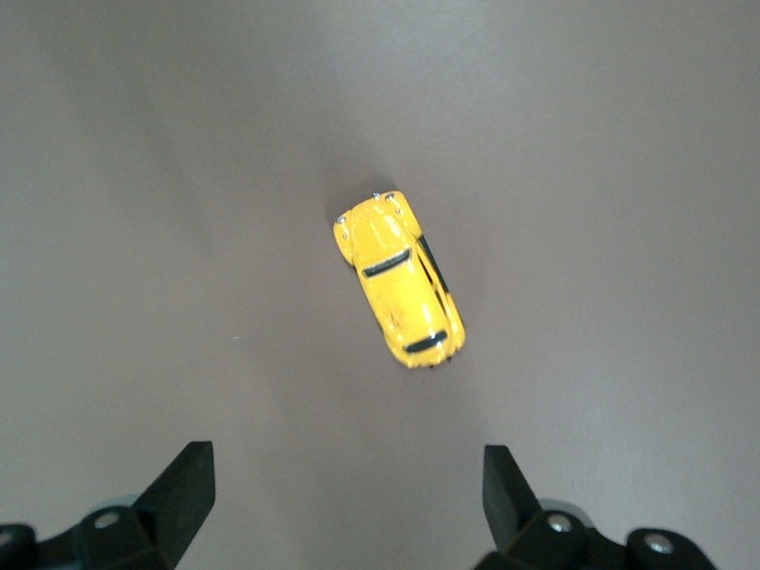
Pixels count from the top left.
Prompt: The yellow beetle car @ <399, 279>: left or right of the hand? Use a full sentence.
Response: With respect to the fingers, the yellow beetle car @ <399, 279> is located on the right.

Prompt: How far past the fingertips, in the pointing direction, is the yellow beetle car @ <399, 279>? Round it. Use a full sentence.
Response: The fingertips would come level with the yellow beetle car @ <399, 279> after a forward move of 9 centimetres.

